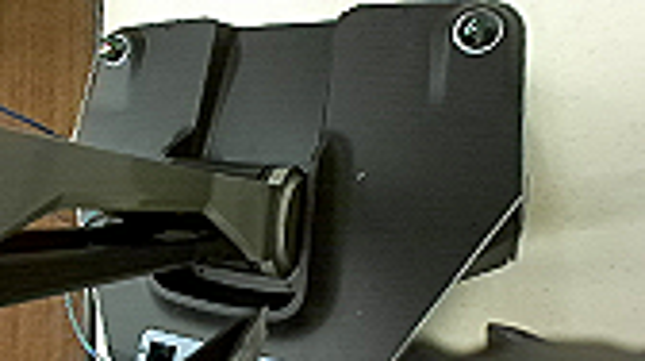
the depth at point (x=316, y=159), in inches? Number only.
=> 15.7
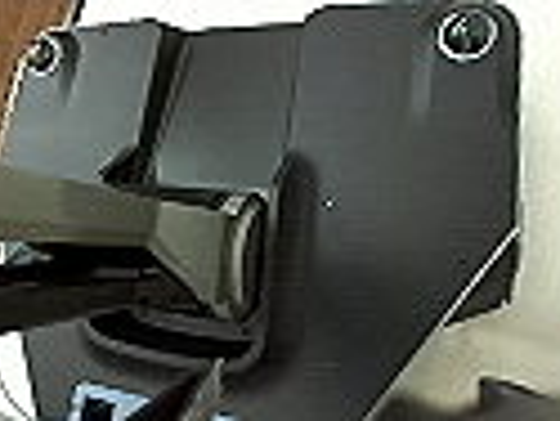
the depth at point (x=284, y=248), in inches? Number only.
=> 15.3
